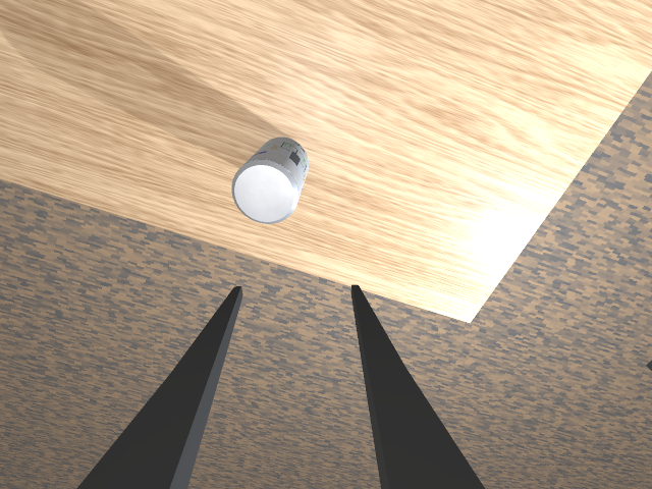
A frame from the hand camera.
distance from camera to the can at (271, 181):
316 mm
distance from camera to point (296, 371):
1502 mm
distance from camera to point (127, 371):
1550 mm
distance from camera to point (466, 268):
493 mm
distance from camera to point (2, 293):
1362 mm
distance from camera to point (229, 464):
1876 mm
